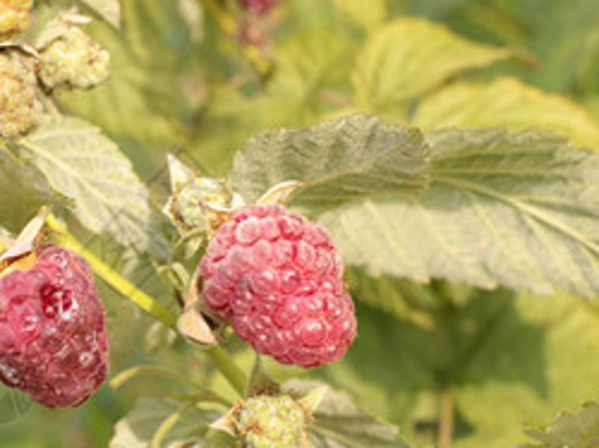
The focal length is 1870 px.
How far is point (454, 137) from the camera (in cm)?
24.9
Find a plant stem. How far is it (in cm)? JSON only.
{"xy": [142, 300], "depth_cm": 23.6}
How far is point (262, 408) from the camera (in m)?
0.220
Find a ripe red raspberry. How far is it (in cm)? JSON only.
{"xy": [279, 286], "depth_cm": 21.6}
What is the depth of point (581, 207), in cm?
25.0
